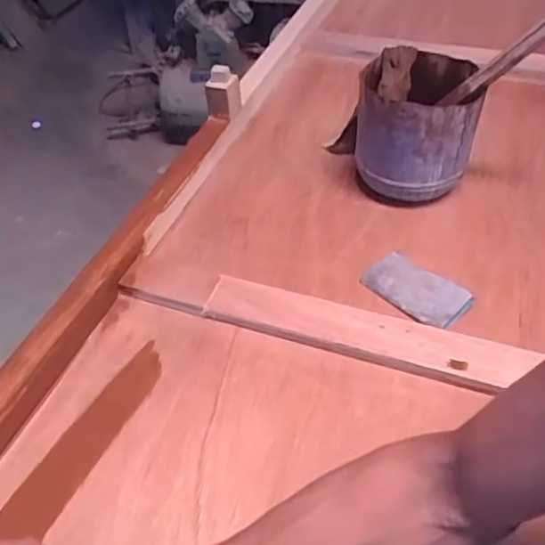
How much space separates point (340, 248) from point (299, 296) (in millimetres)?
109

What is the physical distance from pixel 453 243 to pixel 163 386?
1.282ft

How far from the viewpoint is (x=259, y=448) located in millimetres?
546

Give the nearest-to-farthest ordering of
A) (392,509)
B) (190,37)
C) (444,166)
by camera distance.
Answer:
(392,509) → (444,166) → (190,37)

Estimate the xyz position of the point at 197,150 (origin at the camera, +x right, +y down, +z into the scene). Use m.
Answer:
(-0.107, -0.175, 0.812)

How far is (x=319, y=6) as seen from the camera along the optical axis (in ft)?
3.973

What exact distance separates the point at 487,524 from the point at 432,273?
0.376 m

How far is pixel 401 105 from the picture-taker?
64.9cm

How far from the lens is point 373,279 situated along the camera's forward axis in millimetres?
659

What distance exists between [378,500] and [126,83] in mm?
2725

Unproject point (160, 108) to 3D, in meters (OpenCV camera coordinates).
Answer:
(-0.538, -0.792, 2.740)

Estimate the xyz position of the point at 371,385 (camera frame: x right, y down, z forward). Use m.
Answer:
(0.100, 0.113, 0.573)

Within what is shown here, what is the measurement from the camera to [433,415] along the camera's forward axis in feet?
1.795

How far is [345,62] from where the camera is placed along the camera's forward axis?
1045 millimetres

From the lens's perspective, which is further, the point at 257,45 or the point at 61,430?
the point at 257,45

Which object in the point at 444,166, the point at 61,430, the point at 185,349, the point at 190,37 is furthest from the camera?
the point at 190,37

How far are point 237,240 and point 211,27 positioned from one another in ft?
6.362

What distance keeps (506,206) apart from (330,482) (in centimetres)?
51.7

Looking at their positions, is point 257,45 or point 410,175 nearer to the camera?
point 410,175

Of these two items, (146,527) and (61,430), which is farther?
(61,430)

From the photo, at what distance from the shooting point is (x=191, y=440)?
0.549 meters

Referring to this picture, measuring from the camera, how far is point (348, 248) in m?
0.708

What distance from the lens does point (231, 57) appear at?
2.565 meters
